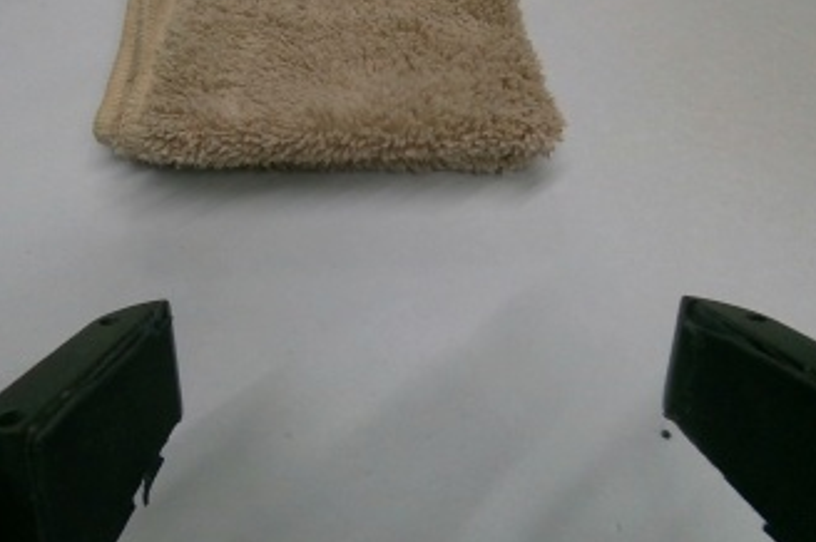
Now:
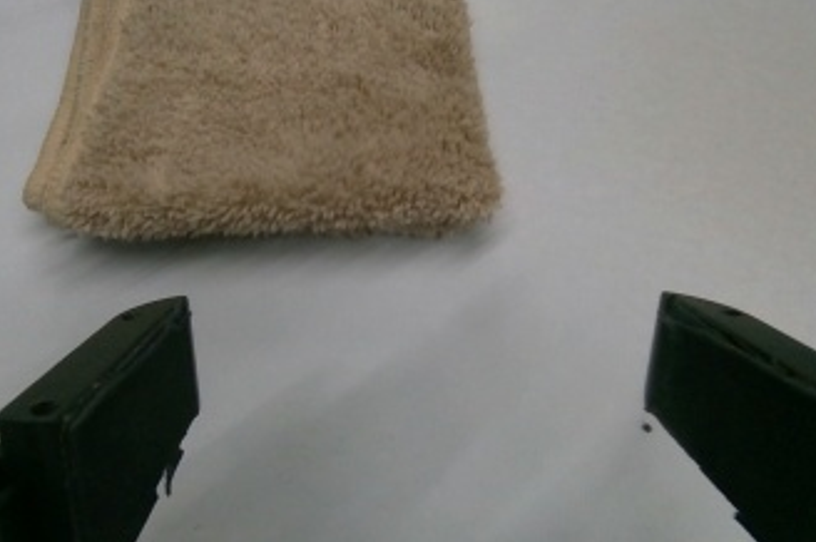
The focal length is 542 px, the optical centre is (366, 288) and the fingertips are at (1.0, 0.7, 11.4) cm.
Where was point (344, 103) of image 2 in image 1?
[404, 45]
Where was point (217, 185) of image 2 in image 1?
[291, 112]
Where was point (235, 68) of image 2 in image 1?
[294, 13]
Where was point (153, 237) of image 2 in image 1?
[226, 164]
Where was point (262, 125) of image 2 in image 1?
[327, 63]
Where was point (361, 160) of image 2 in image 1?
[429, 92]
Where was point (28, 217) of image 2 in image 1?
[97, 149]
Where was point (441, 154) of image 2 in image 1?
[503, 90]
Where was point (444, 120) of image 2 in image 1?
[502, 61]
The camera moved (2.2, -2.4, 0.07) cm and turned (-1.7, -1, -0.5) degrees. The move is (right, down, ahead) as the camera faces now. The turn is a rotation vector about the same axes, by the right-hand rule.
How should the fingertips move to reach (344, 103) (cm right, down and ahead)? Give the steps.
Match in image 1: (404, 45)
Lens distortion: small
Without the rotation = (404, 45) rotated by (1.7, 1, 0.5) degrees = (416, 25)
Parallax in y = 25 − 103 = -78 px
Pixels from centre = 25 − 288 = -263 px
Depth = (focal length × move down − pixels from centre × move ahead) / parallax = (542 × (-2.4) − (-263) × 0.07) / (-78) = (-1300.8 − (-18.41)) / (-78) = -1282.39 / (-78) = 16.4 cm
Right of the camera = (x − centre x) × depth / focal length = (344 − 366) × 16.4 / 542 = -0.7 cm
Down from the camera = (y − centre y) × depth / focal length = (103 − 288) × 16.4 / 542 = -5.6 cm
From the fingertips = (right, down, depth) − fingertips = (-0.7, -5.6, 16.4) − (1.0, 0.7, 11.4) = (-1.7, -6.3, 5.0) cm
Between the fingers? no
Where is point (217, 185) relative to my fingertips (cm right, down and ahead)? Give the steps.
Match in image 1: (291, 112)
Lens distortion: small
Without the rotation = (291, 112) rotated by (1.7, 1, 0.5) degrees = (302, 94)
Parallax in y = 94 − 185 = -91 px
Pixels from centre = 94 − 288 = -194 px
Depth = (focal length × move down − pixels from centre × move ahead) / parallax = (542 × (-2.4) − (-194) × 0.07) / (-91) = (-1300.8 − (-13.58)) / (-91) = -1287.22 / (-91) = 14.1 cm
Right of the camera = (x − centre x) × depth / focal length = (217 − 366) × 14.1 / 542 = -3.9 cm
Down from the camera = (y − centre y) × depth / focal length = (185 − 288) × 14.1 / 542 = -2.7 cm
From the fingertips = (right, down, depth) − fingertips = (-3.9, -2.7, 14.1) − (1.0, 0.7, 11.4) = (-4.9, -3.4, 2.7) cm
Between the fingers? no
